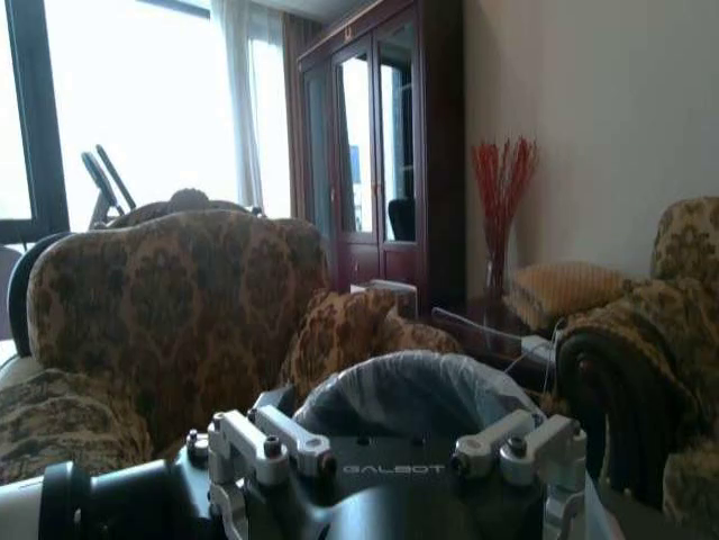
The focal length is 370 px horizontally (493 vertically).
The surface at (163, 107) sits 3120 millimeters from the camera.
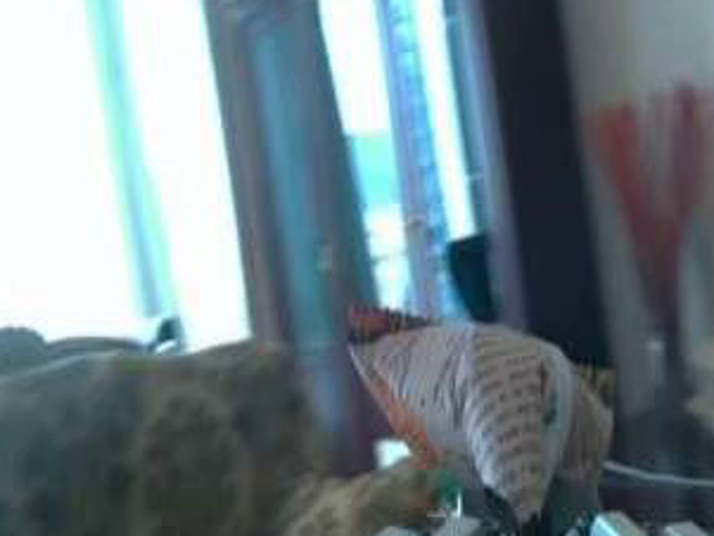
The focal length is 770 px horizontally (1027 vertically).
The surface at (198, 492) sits 1507 millimeters from the camera.
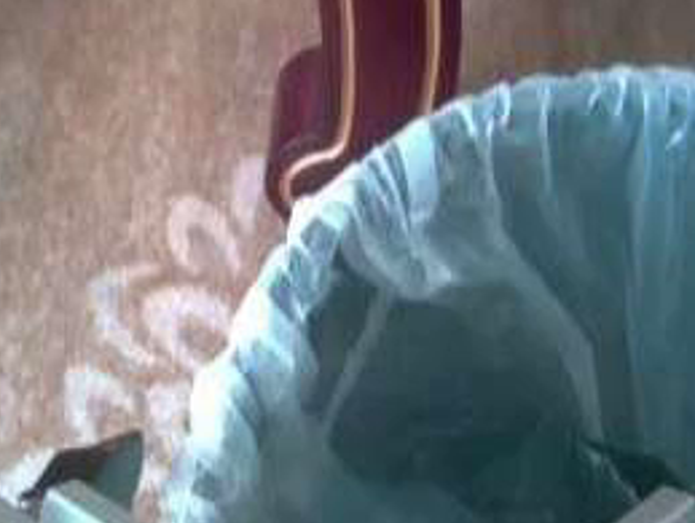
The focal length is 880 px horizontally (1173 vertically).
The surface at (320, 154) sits 499 millimeters from the camera.
